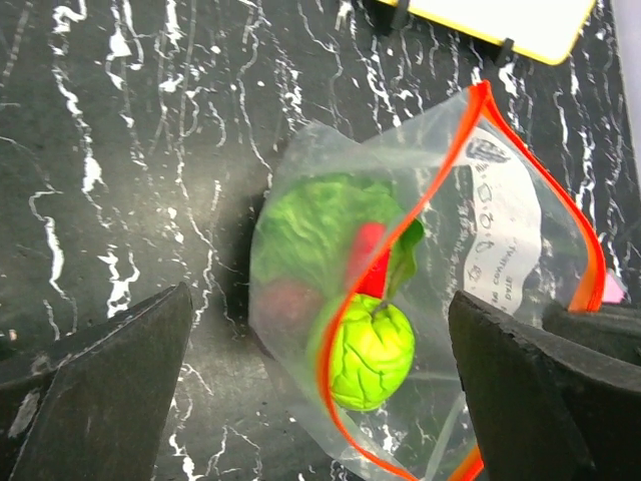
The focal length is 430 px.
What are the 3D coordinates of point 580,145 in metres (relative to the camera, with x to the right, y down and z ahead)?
(0.355, -0.129, 0.584)

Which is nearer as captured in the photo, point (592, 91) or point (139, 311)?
point (139, 311)

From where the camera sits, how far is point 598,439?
2.60 inches

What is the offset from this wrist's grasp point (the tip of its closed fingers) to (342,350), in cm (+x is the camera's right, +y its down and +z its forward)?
(1.3, 4.2, 9.8)

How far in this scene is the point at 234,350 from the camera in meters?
0.384

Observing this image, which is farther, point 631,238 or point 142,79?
point 631,238

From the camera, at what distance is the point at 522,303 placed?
216 millimetres

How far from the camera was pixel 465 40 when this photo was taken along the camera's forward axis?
51.0cm

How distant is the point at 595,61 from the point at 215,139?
1.826ft

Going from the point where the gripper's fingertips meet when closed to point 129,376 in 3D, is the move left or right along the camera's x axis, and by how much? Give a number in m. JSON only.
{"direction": "left", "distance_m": 0.045}

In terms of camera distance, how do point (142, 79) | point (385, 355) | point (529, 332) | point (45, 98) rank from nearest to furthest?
point (529, 332) < point (385, 355) < point (45, 98) < point (142, 79)

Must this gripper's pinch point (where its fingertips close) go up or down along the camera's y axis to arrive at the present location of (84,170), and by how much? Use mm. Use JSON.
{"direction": "up", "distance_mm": 75}

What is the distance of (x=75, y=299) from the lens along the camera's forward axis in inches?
13.19

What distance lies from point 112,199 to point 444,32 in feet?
1.317

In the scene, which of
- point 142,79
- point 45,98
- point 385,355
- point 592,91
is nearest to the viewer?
point 385,355

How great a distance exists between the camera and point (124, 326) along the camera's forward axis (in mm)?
106

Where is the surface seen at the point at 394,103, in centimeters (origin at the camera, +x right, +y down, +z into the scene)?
(7.9, -14.7, 46.5)

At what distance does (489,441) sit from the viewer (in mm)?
111

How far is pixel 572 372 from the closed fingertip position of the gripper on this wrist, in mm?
87

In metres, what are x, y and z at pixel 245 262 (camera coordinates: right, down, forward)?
(-0.067, 0.020, 0.391)

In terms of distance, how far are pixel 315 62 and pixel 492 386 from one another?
0.388 m

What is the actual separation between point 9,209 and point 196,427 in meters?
0.226

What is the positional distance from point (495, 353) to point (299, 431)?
0.340m

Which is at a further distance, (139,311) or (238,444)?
(238,444)

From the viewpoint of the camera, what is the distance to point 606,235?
59.8 centimetres

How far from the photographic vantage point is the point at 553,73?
0.570m

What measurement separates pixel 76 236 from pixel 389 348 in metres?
0.255
